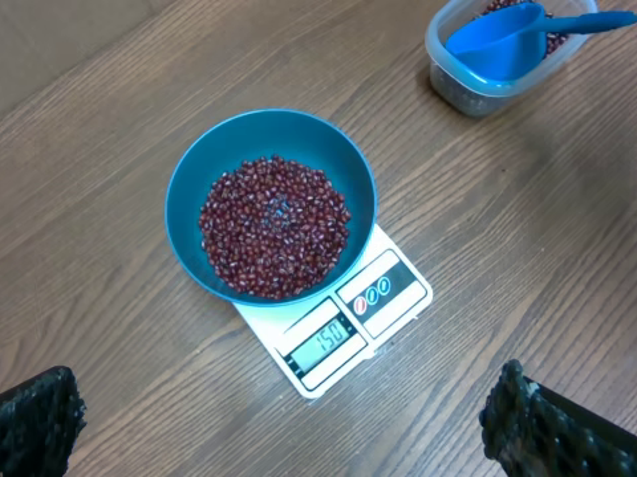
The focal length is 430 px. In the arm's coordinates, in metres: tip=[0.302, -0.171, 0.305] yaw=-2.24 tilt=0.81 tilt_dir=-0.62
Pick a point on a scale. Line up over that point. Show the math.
Scale: pixel (323, 333)
Spot straight below the gripper: (308, 396)
Error right in the image ≈ 0.015 m
Error up in the image ≈ 0.054 m
Image right, in the arm's axes = (cos(yaw), sin(yaw)) = (cos(-2.24), sin(-2.24)) = (-0.620, -0.784)
Image up, in the arm's axes = (-sin(yaw), cos(yaw)) = (0.784, -0.620)
Move = error right · image right + error up · image up = 0.015 · (-0.620, -0.784) + 0.054 · (0.784, -0.620) = (0.033, -0.045) m
Goal = tip + move = (0.302, -0.171) + (0.033, -0.045) = (0.335, -0.216) m
Distance to move = √(0.033² + (-0.045)²) = 0.056 m
Lined up to begin with (within 0.02 m)? 0.056 ≥ 0.02, so no
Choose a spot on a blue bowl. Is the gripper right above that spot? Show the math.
Blue bowl: pixel (260, 133)
Spot straight below the gripper: (308, 396)
Error right in the image ≈ -0.039 m
Error up in the image ≈ 0.222 m
Image right, in the arm's axes = (cos(yaw), sin(yaw)) = (cos(-2.24), sin(-2.24)) = (-0.620, -0.784)
Image up, in the arm's axes = (-sin(yaw), cos(yaw)) = (0.784, -0.620)
Move = error right · image right + error up · image up = -0.039 · (-0.620, -0.784) + 0.222 · (0.784, -0.620) = (0.198, -0.107) m
Goal = tip + move = (0.302, -0.171) + (0.198, -0.107) = (0.500, -0.278) m
Distance to move = √(0.198² + (-0.107)²) = 0.225 m
Lined up (within 0.02 m)? 0.225 ≥ 0.02, so no
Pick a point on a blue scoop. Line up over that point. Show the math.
Blue scoop: pixel (496, 45)
Spot straight below the gripper: (308, 396)
Error right in the image ≈ 0.181 m
Error up in the image ≈ 0.309 m
Image right, in the arm's axes = (cos(yaw), sin(yaw)) = (cos(-2.24), sin(-2.24)) = (-0.620, -0.784)
Image up, in the arm's axes = (-sin(yaw), cos(yaw)) = (0.784, -0.620)
Move = error right · image right + error up · image up = 0.181 · (-0.620, -0.784) + 0.309 · (0.784, -0.620) = (0.130, -0.333) m
Goal = tip + move = (0.302, -0.171) + (0.130, -0.333) = (0.432, -0.504) m
Distance to move = √(0.130² + (-0.333)²) = 0.357 m
Lined up to begin with (within 0.02 m)? 0.357 ≥ 0.02, so no
